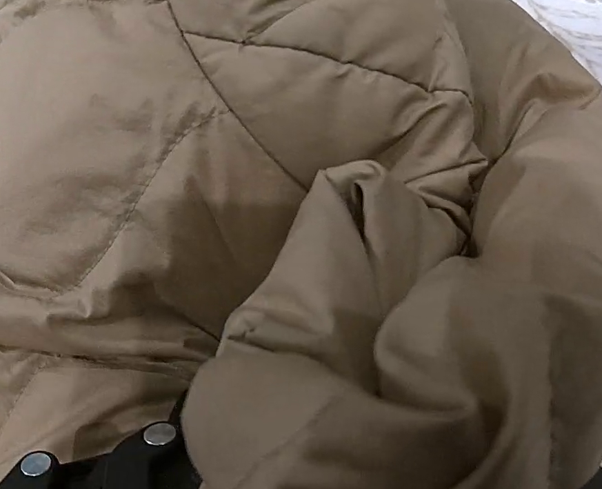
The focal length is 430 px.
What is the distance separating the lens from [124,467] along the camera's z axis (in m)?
0.07

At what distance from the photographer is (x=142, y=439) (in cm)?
7.3

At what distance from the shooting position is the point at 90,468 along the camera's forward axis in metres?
0.07

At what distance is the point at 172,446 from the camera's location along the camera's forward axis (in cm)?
7.1

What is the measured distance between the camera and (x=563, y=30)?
0.19m

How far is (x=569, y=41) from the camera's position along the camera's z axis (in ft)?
0.60
